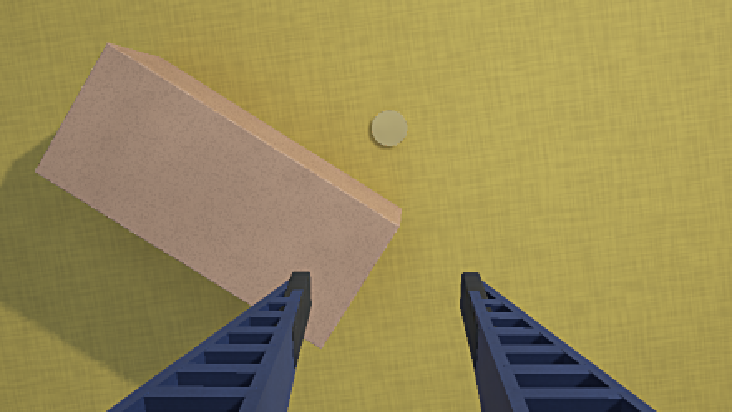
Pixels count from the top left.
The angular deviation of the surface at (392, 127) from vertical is 90 deg.
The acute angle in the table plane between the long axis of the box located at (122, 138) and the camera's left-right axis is 32 deg.
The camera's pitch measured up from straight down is 9 deg.
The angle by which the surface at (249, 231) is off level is 0 deg.
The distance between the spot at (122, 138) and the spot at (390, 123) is 6.8 inches.
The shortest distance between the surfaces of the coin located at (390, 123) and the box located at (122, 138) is 1.2 inches.
